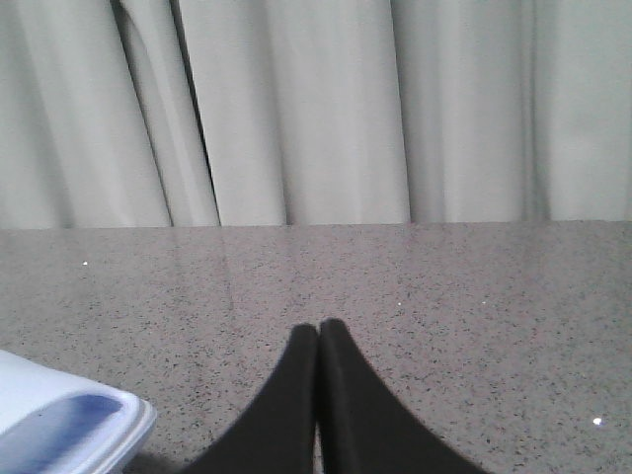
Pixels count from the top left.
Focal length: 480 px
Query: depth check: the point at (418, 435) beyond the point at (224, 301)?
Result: No.
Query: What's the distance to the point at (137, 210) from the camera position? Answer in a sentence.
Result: The point at (137, 210) sits 71.2 centimetres from the camera.
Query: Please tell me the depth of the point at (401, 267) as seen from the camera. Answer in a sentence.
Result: In camera coordinates, the point at (401, 267) has a depth of 51.3 centimetres.
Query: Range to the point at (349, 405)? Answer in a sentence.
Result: The camera sees the point at (349, 405) at a depth of 7.7 centimetres.
